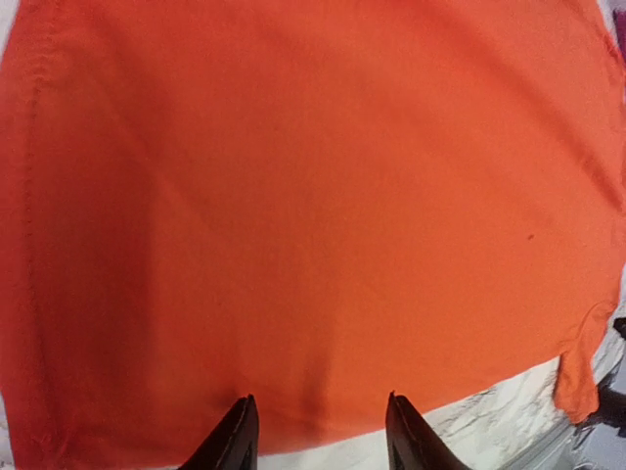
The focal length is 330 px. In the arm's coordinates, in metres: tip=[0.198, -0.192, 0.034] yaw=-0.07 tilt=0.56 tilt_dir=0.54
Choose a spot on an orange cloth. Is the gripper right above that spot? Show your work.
Orange cloth: pixel (316, 208)
Going straight down, the gripper lands at: (290, 377)
Gap right in the picture ≈ 0.012 m
Gap up in the picture ≈ 0.062 m
Picture right, in the arm's axes = (cos(yaw), sin(yaw)) = (cos(-0.07), sin(-0.07)) = (0.998, -0.070)
Picture up, in the arm's axes = (-sin(yaw), cos(yaw)) = (0.070, 0.998)
Move = gap right × picture right + gap up × picture up = 0.012 × (0.998, -0.070) + 0.062 × (0.070, 0.998) = (0.016, 0.061) m
New position = tip + move = (0.198, -0.192) + (0.016, 0.061) = (0.214, -0.131) m
Length of the move = √(0.016² + 0.061²) = 0.063 m
Lined up (within 0.02 m)? 0.063 ≥ 0.02, so no
